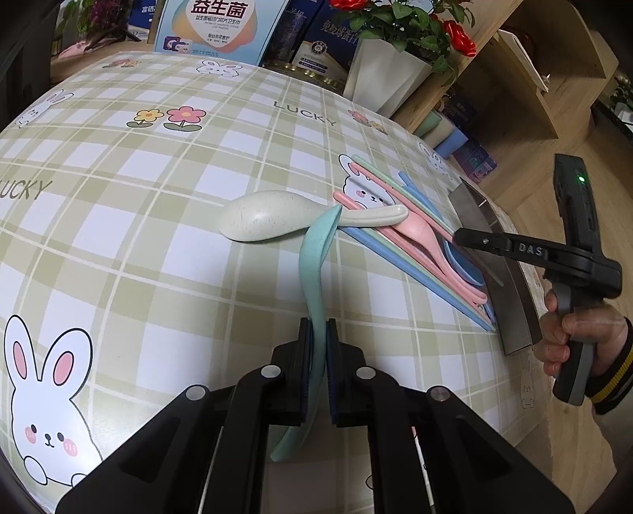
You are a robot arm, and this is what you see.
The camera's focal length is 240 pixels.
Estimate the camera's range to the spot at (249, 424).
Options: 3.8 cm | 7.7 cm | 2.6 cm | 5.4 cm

5.4 cm

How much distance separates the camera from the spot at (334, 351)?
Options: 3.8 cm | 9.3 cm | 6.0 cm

9.3 cm

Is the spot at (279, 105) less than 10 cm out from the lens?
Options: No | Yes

No

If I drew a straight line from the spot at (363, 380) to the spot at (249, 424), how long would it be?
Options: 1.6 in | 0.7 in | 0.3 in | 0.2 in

1.6 in

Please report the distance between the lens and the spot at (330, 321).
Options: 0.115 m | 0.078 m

0.115 m

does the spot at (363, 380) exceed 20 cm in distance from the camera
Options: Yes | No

No

